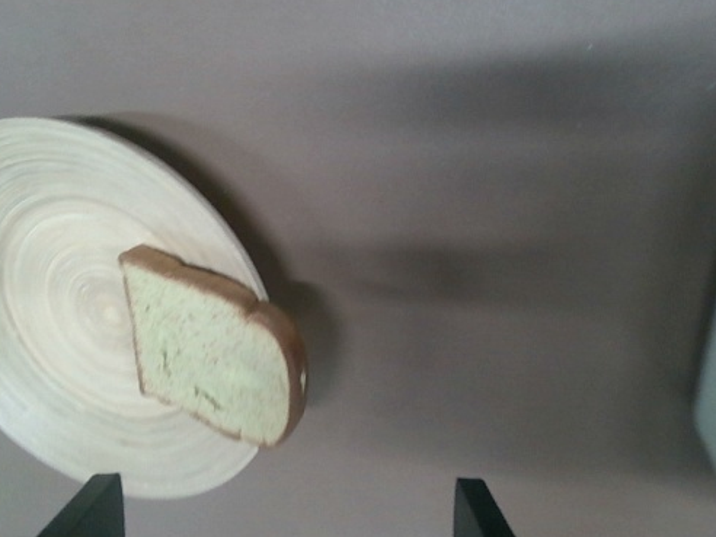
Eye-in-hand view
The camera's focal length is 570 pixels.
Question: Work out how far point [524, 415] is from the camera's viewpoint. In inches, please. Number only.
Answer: 14.8

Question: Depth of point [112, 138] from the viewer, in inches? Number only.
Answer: 12.8

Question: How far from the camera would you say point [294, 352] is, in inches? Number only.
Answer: 12.9

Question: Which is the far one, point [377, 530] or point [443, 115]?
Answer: point [377, 530]

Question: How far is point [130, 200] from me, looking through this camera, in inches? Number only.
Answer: 14.2

